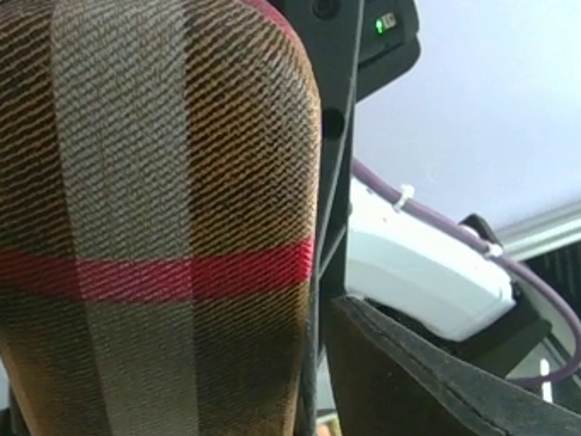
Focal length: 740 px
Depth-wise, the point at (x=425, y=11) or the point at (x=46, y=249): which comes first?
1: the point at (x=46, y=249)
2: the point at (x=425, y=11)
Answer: 1
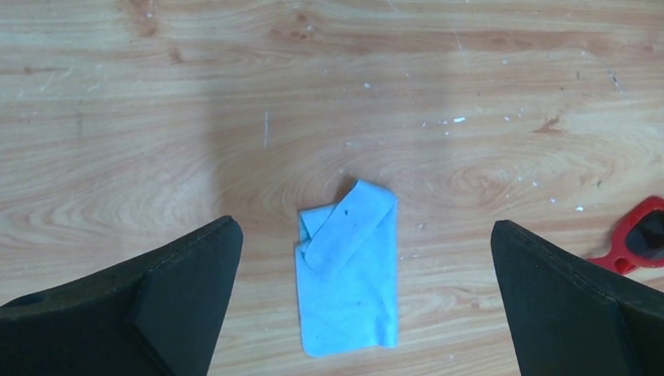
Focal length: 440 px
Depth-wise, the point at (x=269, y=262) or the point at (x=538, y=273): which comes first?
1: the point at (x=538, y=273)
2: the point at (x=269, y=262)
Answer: 1
